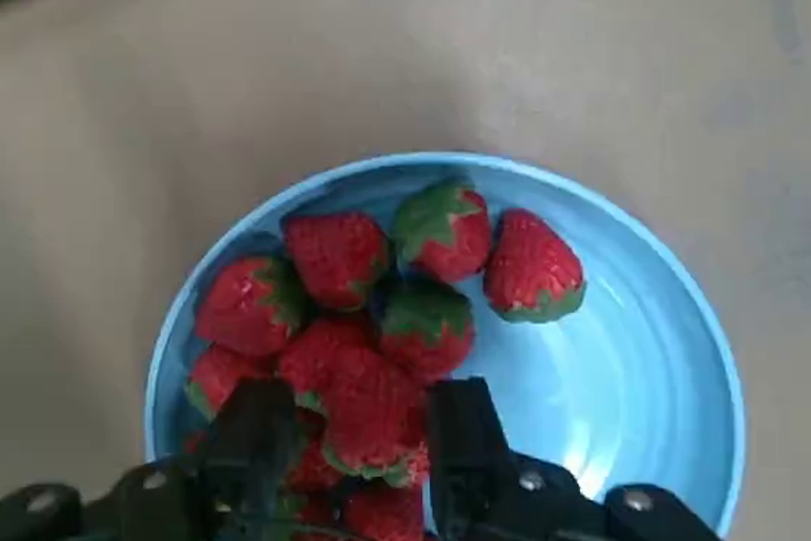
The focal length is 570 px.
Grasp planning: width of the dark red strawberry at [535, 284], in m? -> 0.030
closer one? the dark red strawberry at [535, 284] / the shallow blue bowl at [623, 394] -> dark red strawberry
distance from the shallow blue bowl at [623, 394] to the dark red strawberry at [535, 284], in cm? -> 6.5
